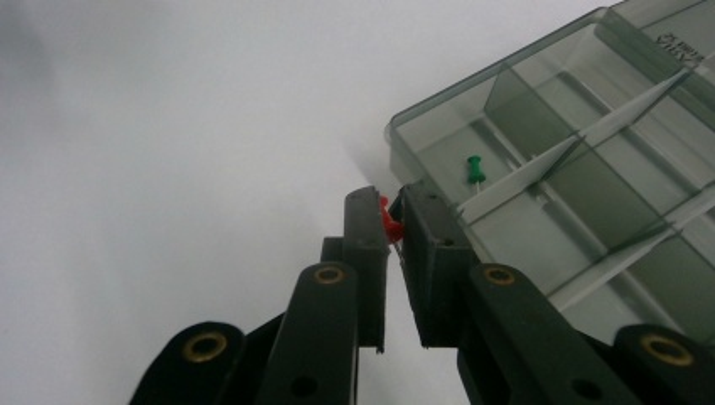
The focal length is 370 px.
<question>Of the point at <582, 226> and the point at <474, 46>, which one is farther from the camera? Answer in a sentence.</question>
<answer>Ranking the point at <474, 46> and the point at <582, 226> by depth, the farther comes out as the point at <474, 46>.</answer>
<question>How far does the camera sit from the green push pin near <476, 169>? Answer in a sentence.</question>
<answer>The distance between the camera and the green push pin near <476, 169> comes out to 186 millimetres.</answer>
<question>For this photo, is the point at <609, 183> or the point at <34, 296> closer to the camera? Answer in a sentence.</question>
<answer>In the comparison between the point at <609, 183> and the point at <34, 296>, the closer to the camera is the point at <609, 183>.</answer>
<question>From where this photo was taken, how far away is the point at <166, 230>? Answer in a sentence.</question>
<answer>From the viewpoint of this photo, the point at <166, 230> is 186 millimetres away.</answer>
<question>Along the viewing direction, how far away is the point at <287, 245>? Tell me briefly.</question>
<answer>The point at <287, 245> sits 180 millimetres from the camera.</answer>
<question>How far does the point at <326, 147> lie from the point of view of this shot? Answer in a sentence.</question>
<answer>Seen from the camera, the point at <326, 147> lies at a depth of 201 millimetres.</answer>
